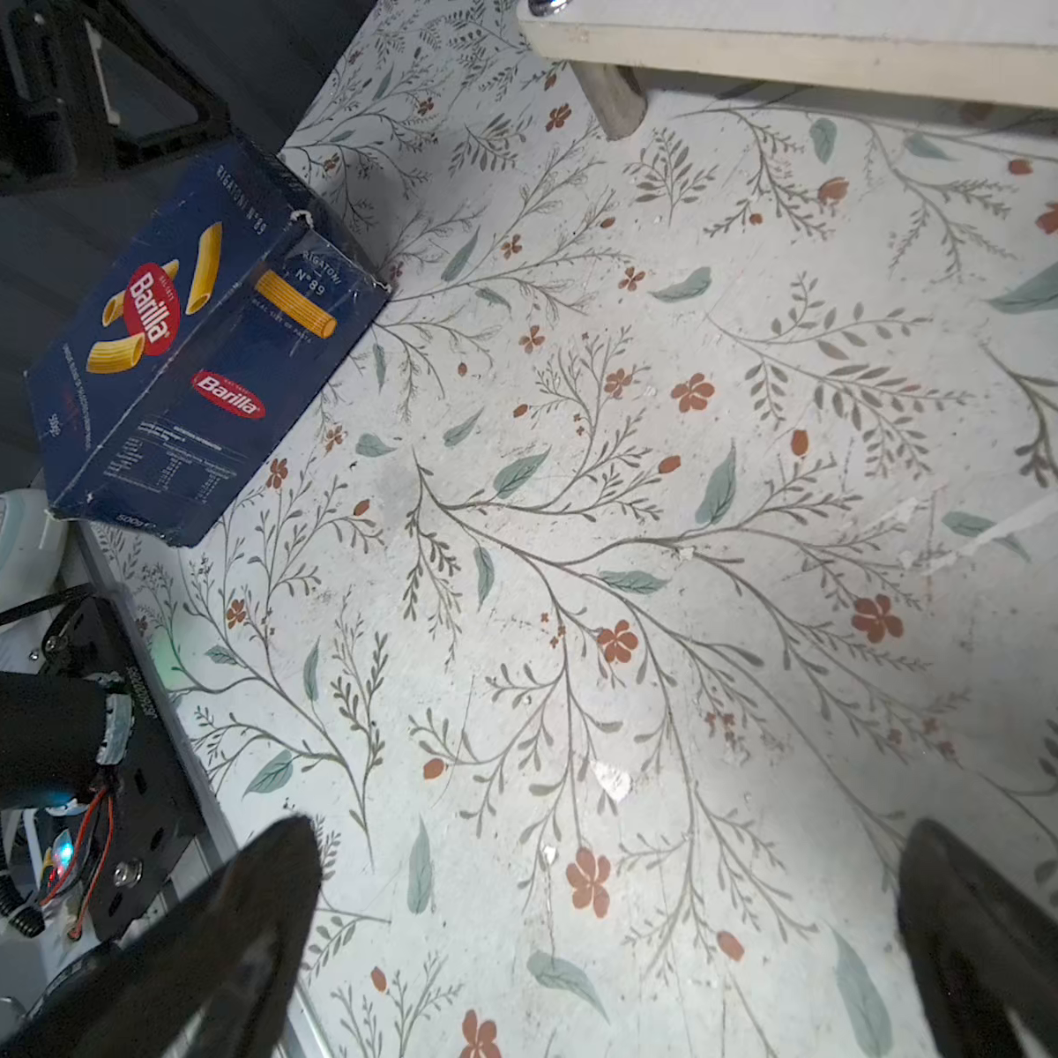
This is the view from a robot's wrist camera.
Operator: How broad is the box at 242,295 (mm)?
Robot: 200 mm
